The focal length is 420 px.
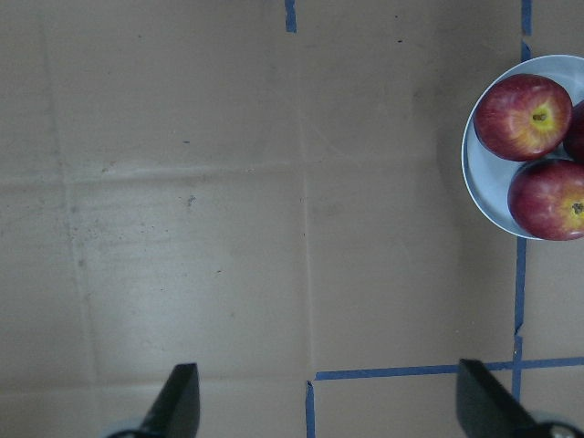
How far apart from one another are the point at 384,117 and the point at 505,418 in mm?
363

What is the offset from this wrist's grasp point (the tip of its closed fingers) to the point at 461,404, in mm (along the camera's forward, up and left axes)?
(-19, -4, -44)

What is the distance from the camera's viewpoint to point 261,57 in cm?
42.6

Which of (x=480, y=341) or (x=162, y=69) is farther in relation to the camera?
(x=480, y=341)

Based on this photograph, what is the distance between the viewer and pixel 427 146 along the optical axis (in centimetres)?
44.0

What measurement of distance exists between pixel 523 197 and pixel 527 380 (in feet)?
0.733

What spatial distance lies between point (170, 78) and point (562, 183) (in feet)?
1.270

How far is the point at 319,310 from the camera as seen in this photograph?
0.468 meters

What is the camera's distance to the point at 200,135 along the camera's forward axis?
0.438 metres

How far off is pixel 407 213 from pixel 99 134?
1.088ft

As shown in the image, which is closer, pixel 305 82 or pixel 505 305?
pixel 305 82

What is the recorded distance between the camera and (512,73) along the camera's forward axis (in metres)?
0.412

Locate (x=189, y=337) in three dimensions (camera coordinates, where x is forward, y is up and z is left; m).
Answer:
(0.471, -0.131, 0.116)

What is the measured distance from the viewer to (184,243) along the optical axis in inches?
17.91

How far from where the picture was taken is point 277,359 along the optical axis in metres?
0.476

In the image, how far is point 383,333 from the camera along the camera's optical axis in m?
0.472

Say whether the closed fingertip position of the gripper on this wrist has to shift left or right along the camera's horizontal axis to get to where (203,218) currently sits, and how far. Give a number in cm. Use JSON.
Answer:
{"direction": "left", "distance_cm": 10.7}

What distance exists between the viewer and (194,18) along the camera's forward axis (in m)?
0.420

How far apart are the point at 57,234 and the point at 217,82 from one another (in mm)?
235

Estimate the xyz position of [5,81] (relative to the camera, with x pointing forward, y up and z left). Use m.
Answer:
(0.428, 0.140, 0.292)

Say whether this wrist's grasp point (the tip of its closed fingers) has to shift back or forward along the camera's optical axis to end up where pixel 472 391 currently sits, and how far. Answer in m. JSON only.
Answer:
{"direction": "back", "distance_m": 0.028}

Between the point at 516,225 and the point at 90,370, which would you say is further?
the point at 90,370

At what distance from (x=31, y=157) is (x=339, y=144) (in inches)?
12.61

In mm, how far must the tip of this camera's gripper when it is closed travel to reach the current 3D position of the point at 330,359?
333

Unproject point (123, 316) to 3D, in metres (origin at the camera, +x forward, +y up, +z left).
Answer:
(0.467, -0.107, 0.187)
